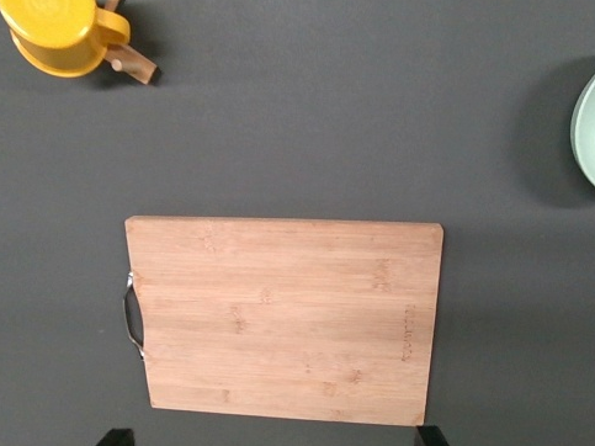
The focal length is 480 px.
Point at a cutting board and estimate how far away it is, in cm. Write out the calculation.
Pixel: (285, 318)
Endpoints: (142, 315), (434, 325)
Span in pixels = sqrt((434 - 142)^2 + (325 - 315)^2) = 292 px
Real span ≈ 32.4 cm
Distance = focal length * real span / span in pixels = 480 * 32.4 / 292 = 53.3 cm
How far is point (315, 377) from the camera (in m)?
0.544
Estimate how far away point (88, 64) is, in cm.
41.9
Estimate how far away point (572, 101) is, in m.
0.430
